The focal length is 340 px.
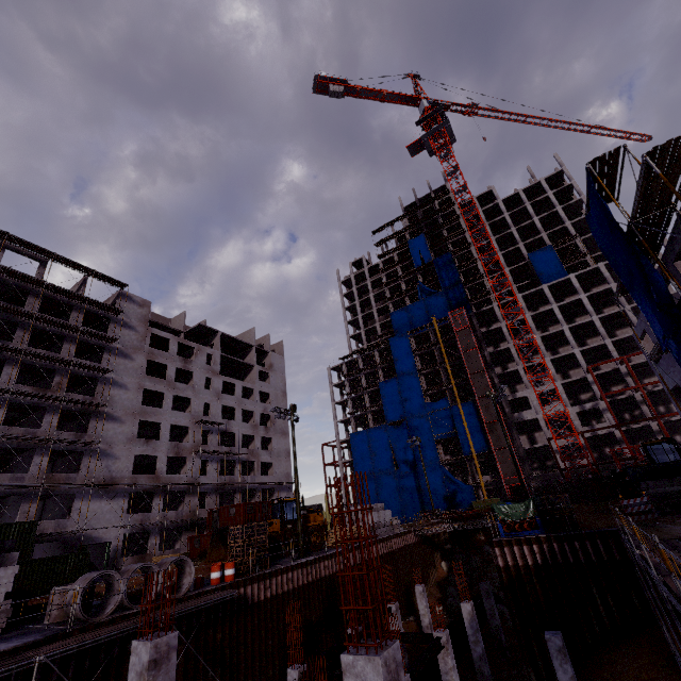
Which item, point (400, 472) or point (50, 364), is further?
point (400, 472)

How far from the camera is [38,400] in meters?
33.2

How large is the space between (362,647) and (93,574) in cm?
1531

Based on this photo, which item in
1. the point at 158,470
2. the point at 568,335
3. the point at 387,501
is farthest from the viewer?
the point at 387,501

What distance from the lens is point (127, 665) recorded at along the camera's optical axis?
1346 centimetres

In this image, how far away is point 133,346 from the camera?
43500 mm

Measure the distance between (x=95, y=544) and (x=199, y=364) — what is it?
24409mm

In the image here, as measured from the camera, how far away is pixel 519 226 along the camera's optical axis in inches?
2621

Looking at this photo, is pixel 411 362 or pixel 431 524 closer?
pixel 431 524

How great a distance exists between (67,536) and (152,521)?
8090 millimetres

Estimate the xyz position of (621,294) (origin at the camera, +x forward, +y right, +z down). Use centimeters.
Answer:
(2062, 1705, -280)

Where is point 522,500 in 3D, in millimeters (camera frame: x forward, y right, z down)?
(23188, 12427, 10905)

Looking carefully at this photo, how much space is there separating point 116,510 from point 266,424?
30306 millimetres

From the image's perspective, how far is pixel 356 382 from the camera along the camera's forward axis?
74.5 m

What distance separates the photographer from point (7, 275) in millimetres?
34500

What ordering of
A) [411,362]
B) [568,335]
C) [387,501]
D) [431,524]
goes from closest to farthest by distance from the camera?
[431,524], [568,335], [387,501], [411,362]

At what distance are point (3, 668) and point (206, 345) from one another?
50.5 meters

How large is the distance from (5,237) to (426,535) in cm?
5571

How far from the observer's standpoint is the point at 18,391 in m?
31.0

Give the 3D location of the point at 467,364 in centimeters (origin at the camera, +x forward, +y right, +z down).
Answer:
(5644, 2108, 397)

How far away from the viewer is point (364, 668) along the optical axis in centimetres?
440

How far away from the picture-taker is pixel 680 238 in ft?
49.0

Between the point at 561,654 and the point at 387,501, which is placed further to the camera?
the point at 387,501
